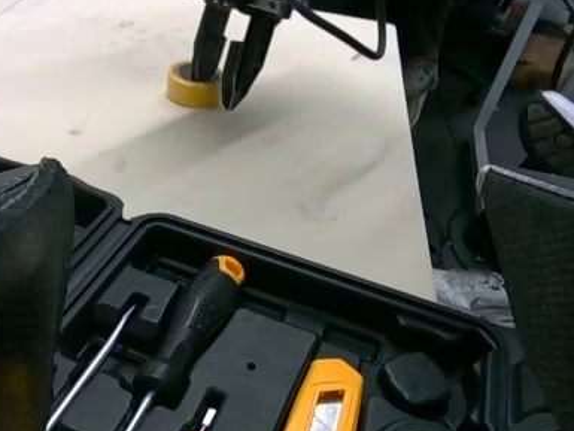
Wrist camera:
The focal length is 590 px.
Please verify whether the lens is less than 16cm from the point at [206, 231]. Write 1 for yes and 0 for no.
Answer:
0
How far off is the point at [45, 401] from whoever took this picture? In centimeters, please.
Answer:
The camera is 7.7cm from the point at [45, 401].
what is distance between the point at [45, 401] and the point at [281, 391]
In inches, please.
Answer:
Somewhere around 6.7in.
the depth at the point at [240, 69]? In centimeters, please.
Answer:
About 42.7cm.
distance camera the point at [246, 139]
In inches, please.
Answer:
17.1in from the camera.
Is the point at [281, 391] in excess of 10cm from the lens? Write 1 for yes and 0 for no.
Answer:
1
